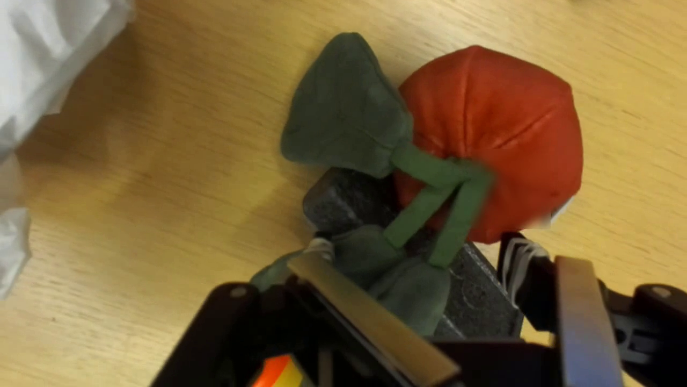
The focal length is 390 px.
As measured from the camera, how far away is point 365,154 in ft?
0.48

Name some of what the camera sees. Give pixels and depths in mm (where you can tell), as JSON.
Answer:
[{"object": "red plush tomato", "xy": [499, 118], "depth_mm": 133}, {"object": "dark block", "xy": [475, 292]}]

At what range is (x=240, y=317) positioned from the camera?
9.9cm

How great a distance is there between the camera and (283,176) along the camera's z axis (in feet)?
0.69

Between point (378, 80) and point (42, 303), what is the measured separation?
21.9cm

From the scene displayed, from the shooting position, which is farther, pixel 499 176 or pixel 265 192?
pixel 265 192

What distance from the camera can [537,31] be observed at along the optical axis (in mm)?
204

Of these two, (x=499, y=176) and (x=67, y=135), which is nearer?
(x=499, y=176)

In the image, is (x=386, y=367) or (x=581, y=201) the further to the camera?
(x=581, y=201)

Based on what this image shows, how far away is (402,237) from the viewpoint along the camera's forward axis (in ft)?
0.46

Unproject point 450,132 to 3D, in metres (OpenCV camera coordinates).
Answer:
(0.037, -0.022, 0.138)

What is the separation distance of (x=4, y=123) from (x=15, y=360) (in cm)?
17.7

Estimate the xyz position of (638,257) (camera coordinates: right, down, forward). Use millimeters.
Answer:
(174, 36, 233)

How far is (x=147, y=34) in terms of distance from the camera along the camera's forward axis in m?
0.19

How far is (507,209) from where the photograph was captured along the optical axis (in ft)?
0.47

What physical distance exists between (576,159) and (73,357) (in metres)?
0.27

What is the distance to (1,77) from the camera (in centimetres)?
11.5

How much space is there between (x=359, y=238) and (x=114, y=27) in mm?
112
